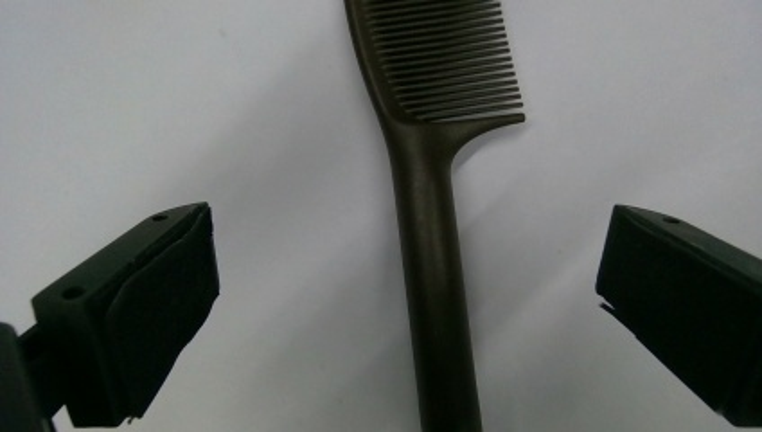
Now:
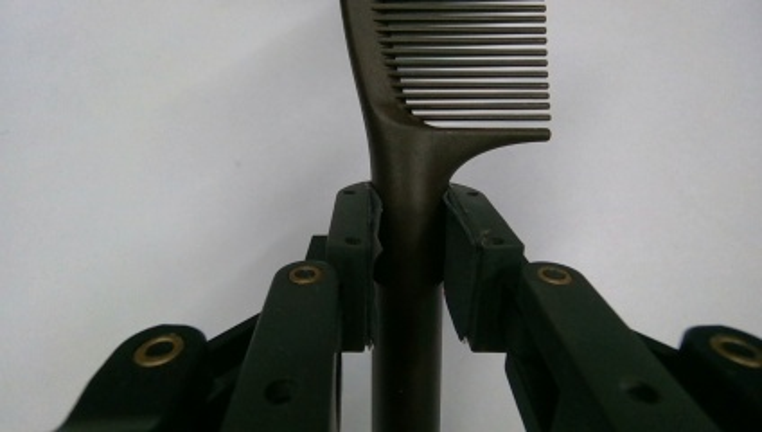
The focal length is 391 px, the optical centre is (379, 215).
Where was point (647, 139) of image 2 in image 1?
out of view
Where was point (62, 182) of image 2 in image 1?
[32, 80]
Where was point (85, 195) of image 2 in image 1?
[61, 93]
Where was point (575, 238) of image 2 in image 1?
[671, 91]
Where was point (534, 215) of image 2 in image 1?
[613, 62]
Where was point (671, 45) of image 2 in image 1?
out of view
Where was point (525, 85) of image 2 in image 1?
moved
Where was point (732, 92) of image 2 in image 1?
out of view
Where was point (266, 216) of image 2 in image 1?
[262, 99]
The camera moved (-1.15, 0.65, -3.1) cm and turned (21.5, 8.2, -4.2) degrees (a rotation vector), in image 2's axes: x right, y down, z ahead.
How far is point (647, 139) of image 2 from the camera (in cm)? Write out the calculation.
In image 1: out of view, so can't triangulate
Depth ≈ 19.1 cm
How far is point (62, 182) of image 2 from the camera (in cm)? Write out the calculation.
In image 1: (32, 80)
Lens distortion: small
Corrected for the turn = (32, 80) rotated by (-21.5, -8.2, 4.2) degrees = (-44, 195)
Parallax in x = -44 − 62 = -106 px
Pixels from centre = -44 − 379 = -423 px
Depth = (focal length × move right − pixels from centre × move ahead) / parallax = (391 × (-1.15) − (-423) × (-3.1)) / (-106) = (-449.65 − 1311.3) / (-106) = -1760.95 / (-106) = 16.6 cm
